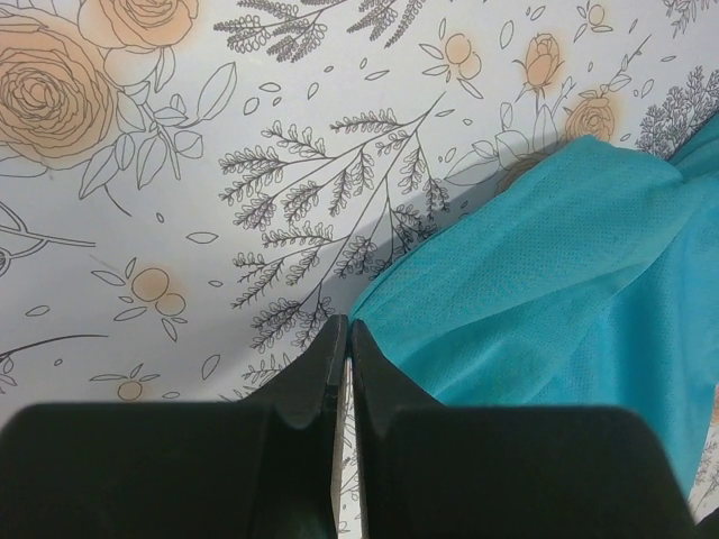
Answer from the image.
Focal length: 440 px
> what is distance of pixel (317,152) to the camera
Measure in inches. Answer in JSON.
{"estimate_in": 6.1}
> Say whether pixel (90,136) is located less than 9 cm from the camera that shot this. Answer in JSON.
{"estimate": false}
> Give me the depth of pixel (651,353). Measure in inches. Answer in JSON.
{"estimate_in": 8.2}
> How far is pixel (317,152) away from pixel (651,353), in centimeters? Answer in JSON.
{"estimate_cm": 18.3}
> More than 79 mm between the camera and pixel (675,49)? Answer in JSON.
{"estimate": true}
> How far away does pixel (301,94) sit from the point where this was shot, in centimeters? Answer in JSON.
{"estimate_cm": 14.8}
